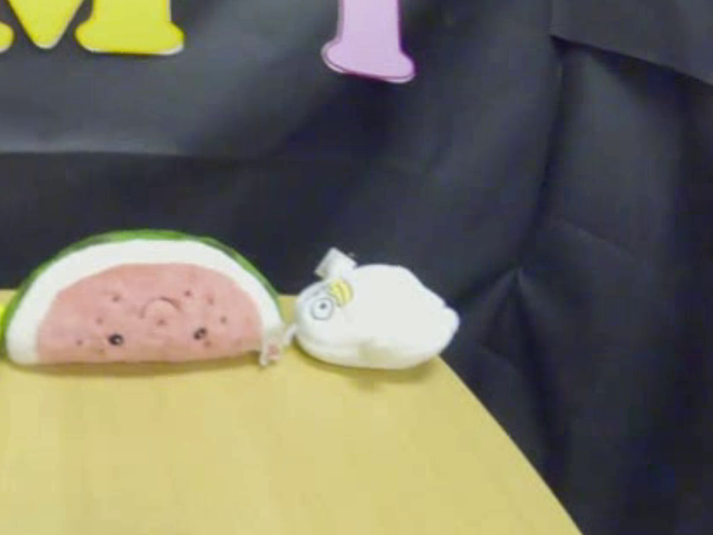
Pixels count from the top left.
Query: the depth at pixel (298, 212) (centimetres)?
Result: roughly 93.6 cm
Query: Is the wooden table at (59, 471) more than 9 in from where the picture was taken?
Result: yep
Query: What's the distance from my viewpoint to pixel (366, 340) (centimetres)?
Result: roughly 66.0 cm
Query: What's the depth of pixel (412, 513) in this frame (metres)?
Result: roughly 0.463 m
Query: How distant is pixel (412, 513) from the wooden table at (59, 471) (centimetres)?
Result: roughly 31.9 cm
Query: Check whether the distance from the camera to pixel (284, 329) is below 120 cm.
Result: yep
